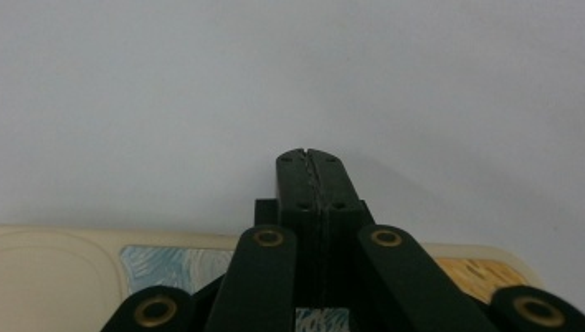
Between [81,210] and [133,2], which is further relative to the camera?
[133,2]

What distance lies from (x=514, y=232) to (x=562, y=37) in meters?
0.087

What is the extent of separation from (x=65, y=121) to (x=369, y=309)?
4.76 inches

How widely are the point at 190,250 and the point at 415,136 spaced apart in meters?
0.086

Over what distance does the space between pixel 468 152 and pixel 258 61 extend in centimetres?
8.4

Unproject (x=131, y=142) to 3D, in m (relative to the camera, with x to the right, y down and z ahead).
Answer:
(-0.057, -0.008, 0.124)

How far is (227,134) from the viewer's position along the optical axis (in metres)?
0.127

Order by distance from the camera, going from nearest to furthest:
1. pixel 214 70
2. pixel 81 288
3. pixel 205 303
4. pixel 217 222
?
pixel 205 303 → pixel 81 288 → pixel 217 222 → pixel 214 70

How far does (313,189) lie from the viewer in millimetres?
86

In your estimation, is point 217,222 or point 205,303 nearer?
point 205,303

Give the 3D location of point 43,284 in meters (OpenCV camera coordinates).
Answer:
(-0.064, 0.031, 0.089)

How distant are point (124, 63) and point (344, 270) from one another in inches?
4.48

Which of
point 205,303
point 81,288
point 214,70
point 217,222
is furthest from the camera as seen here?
point 214,70

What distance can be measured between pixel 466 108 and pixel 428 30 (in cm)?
3.7

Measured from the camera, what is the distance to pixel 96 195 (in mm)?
117

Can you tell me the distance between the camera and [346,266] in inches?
3.15

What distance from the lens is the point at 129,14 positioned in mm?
144

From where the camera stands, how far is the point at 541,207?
0.123 meters

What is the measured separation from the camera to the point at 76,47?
0.137 meters

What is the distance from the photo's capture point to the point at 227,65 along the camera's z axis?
0.137 metres

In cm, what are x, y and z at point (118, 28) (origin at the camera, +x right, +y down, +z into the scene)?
(-7.1, -5.6, 14.1)

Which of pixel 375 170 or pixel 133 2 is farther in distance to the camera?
pixel 133 2

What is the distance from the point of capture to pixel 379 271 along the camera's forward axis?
6.3 centimetres
